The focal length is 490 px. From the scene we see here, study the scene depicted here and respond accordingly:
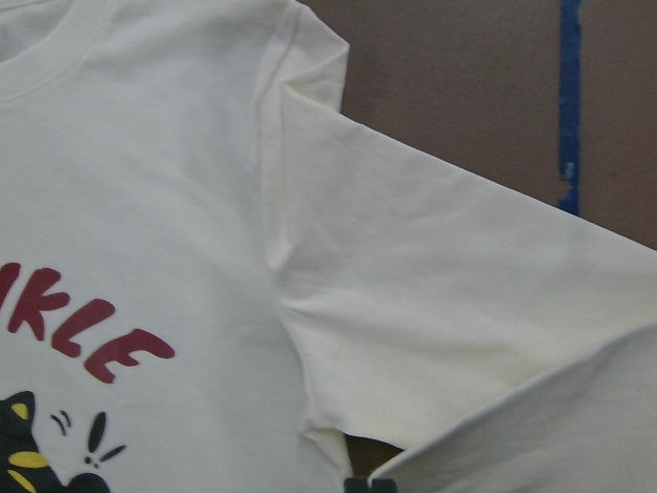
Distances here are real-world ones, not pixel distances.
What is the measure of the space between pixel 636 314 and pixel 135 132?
28.5 cm

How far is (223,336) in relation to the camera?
278 millimetres

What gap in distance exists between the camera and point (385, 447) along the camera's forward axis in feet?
0.849

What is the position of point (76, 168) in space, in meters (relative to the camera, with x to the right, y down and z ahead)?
(-0.151, -0.047, 0.291)

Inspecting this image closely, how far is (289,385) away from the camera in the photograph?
0.270 meters

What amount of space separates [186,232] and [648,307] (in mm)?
244

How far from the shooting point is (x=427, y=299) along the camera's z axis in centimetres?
25.1

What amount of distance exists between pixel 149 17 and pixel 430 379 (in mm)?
255

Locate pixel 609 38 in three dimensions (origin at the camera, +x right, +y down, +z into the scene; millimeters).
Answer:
(142, -105, 244)

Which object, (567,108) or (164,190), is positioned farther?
(164,190)

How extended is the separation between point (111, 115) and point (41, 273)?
0.347ft

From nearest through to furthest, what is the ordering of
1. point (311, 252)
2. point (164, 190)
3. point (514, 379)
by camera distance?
1. point (514, 379)
2. point (311, 252)
3. point (164, 190)

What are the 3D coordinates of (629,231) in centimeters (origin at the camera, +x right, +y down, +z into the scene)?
(15.3, -0.7, 24.6)

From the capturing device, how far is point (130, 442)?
28.5 centimetres

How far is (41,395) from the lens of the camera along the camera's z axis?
0.969 ft

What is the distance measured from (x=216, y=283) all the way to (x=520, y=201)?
0.565 feet

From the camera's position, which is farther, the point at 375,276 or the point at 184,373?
the point at 184,373

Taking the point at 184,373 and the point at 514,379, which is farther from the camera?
the point at 184,373

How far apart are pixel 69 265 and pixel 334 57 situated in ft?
0.650

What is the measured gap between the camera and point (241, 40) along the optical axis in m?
0.272

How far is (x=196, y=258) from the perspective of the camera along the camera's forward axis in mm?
280

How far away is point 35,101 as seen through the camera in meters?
0.293

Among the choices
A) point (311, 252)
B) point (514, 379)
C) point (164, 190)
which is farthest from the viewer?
point (164, 190)
